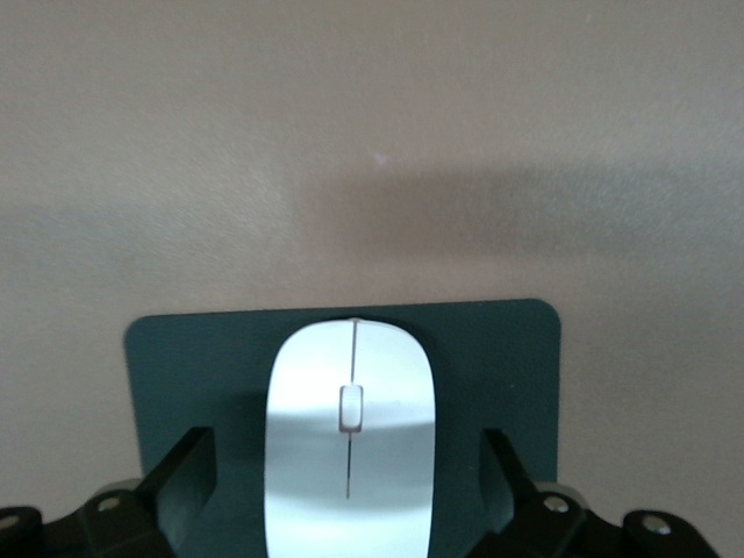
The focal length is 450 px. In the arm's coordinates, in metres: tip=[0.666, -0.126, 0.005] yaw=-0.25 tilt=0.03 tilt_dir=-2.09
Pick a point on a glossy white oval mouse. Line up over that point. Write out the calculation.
Glossy white oval mouse: at (349, 436)
Going straight down, the gripper lands at: (347, 454)
Gap right in the image ≈ 0.003 m
Gap up in the image ≈ 0.014 m
Image right, in the arm's axes = (cos(yaw), sin(yaw)) = (cos(-0.25), sin(-0.25)) = (0.969, -0.247)
Image up, in the arm's axes = (-sin(yaw), cos(yaw)) = (0.247, 0.969)
Move = gap right · image right + gap up · image up = 0.003 · (0.969, -0.247) + 0.014 · (0.247, 0.969) = (0.006, 0.013) m
Target = tip + move = (0.666, -0.126) + (0.006, 0.013) = (0.672, -0.113) m
Distance to move = √(0.006² + 0.013²) = 0.014 m
Lined up to begin with (within 0.02 m)? 0.014 < 0.02, so yes
